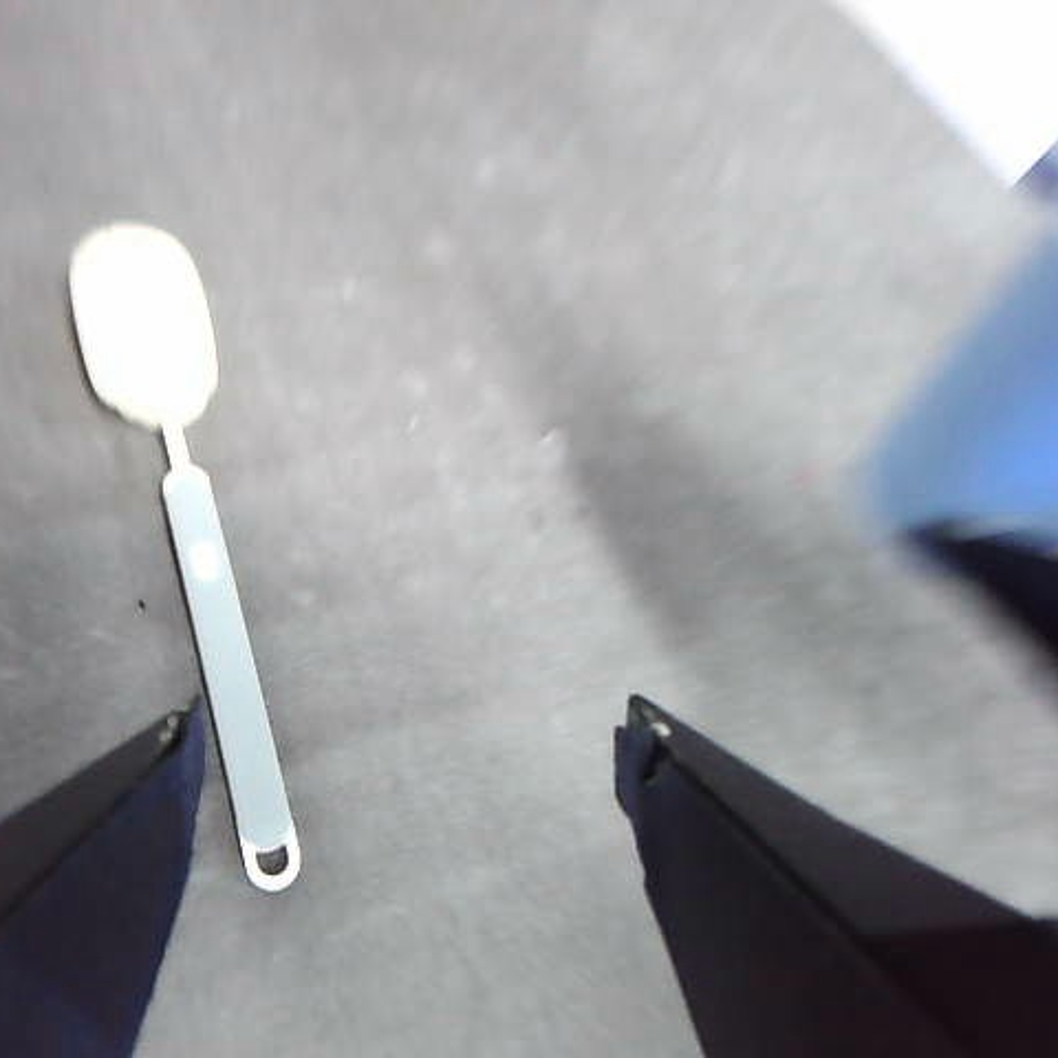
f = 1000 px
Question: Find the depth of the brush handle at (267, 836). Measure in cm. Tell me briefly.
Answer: From where the picture was taken, the brush handle at (267, 836) is about 34.3 cm away.

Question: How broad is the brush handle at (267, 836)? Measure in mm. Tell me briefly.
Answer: The width across the brush handle at (267, 836) works out to 19 mm.

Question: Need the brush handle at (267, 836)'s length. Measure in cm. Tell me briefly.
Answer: The longest measurement of the brush handle at (267, 836) is around 16.7 cm.

